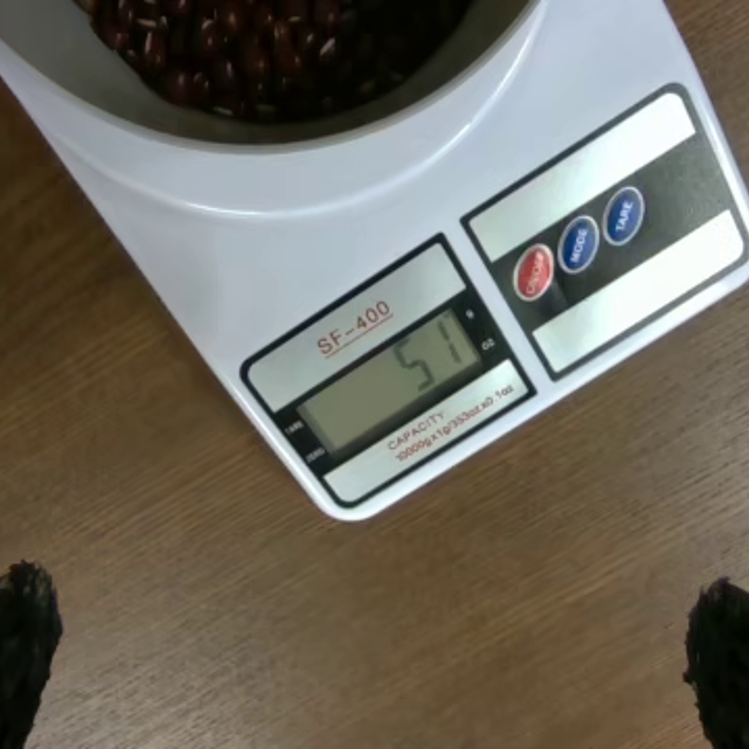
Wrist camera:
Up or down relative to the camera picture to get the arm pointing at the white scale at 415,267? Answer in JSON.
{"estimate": "up"}
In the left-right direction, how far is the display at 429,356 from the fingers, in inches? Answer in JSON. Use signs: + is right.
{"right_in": 0.5}
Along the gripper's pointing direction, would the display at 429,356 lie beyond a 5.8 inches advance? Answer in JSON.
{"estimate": false}
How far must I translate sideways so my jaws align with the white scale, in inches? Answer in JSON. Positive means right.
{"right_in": 0.3}
